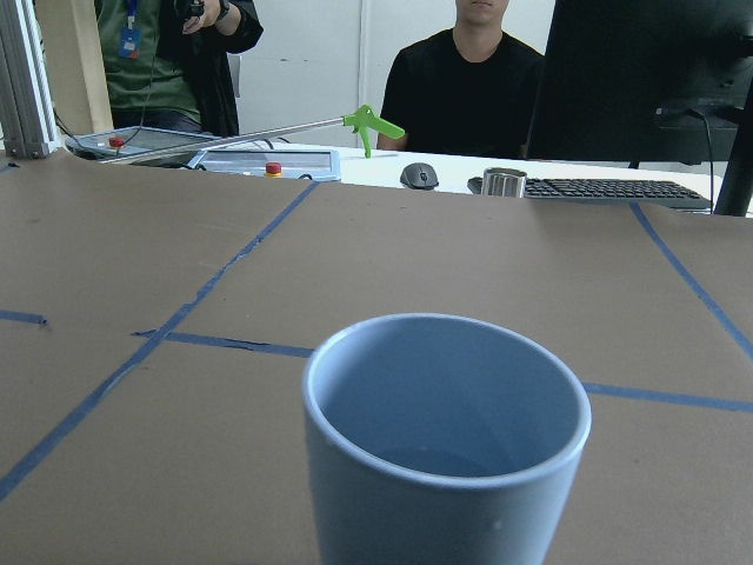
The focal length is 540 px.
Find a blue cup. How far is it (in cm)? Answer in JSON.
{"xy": [448, 426], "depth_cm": 19.4}
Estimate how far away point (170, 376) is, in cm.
32.5
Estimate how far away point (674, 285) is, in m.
0.475
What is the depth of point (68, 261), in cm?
46.4
